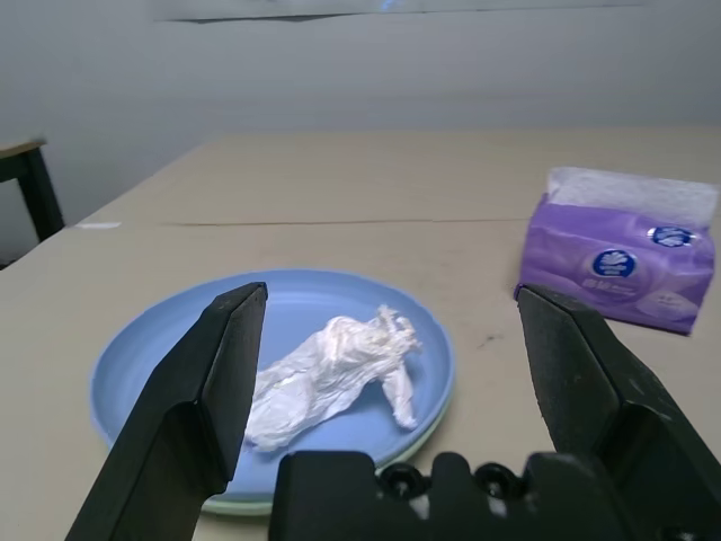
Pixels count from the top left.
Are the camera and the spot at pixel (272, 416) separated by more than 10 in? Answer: nope
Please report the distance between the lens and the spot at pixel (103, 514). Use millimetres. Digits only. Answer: 61
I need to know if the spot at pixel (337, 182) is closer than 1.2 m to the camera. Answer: yep
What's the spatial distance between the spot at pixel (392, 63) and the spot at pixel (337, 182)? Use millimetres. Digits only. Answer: 918
